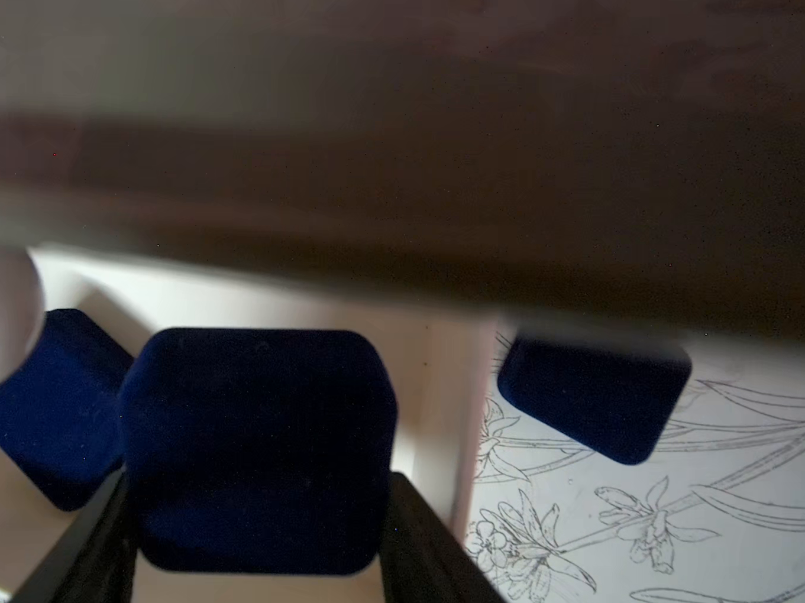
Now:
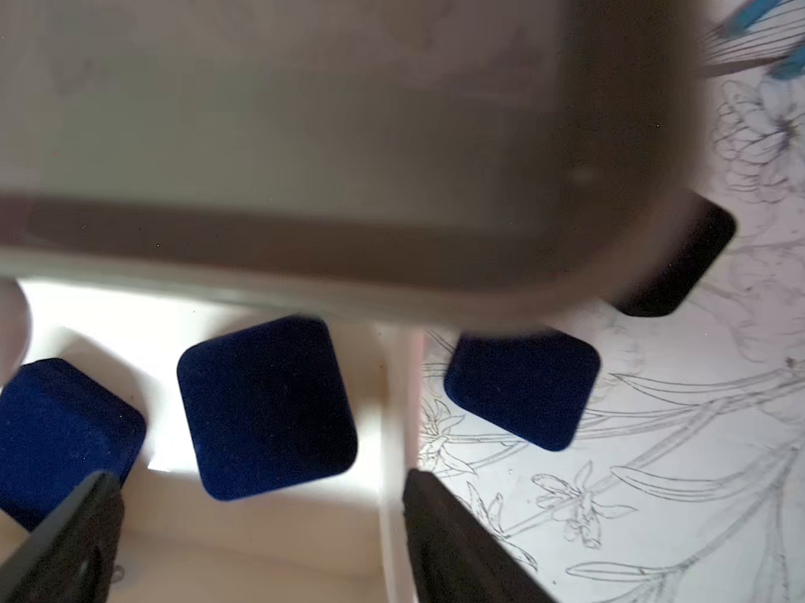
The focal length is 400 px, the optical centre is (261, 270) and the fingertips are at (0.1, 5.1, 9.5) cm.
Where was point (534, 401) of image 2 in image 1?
[606, 407]
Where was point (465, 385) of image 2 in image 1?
[522, 385]
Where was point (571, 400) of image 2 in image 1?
[652, 409]
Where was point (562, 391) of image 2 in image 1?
[640, 398]
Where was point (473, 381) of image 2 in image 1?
[532, 380]
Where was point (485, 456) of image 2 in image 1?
[542, 462]
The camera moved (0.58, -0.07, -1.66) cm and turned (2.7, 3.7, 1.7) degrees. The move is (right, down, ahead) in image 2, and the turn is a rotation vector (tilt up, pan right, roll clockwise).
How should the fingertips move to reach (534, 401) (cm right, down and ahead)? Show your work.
Match in image 1: (606, 407)
Lens distortion: small
Without the rotation = (606, 407) rotated by (-2.7, -3.7, -1.7) degrees = (572, 411)
Parallax in x = 572 − 534 = 38 px
Pixels from centre = 572 − 261 = 311 px
Depth = (focal length × move right − pixels from centre × move ahead) / parallax = (400 × 0.58 − 311 × (-1.66)) / 38 = (232 − (-516.26)) / 38 = 748.26 / 38 = 19.7 cm
Right of the camera ≈ 13.5 cm
Down from the camera ≈ 6.0 cm
Offset = (right, down, depth) − fingertips = (13.5, 6.0, 19.7) − (0.1, 5.1, 9.5) = (13.4, 0.9, 10.2) cm
If I closed now, would that point be between the fingertips? no
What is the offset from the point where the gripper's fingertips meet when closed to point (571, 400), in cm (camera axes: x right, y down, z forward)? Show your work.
Match in image 1: (652, 409)
Lens distortion: small
Without the rotation = (652, 409) rotated by (-2.7, -3.7, -1.7) degrees = (614, 411)
Parallax in x = 614 − 571 = 43 px
Pixels from centre = 614 − 261 = 353 px
Depth = (focal length × move right − pixels from centre × move ahead) / parallax = (400 × 0.58 − 353 × (-1.66)) / 43 = (232 − (-585.98)) / 43 = 817.98 / 43 = 19.0 cm
Right of the camera ≈ 14.8 cm
Down from the camera ≈ 5.8 cm
Offset = (right, down, depth) − fingertips = (14.8, 5.8, 19.0) − (0.1, 5.1, 9.5) = (14.7, 0.7, 9.5) cm
If I closed now, would that point be between the fingertips? no
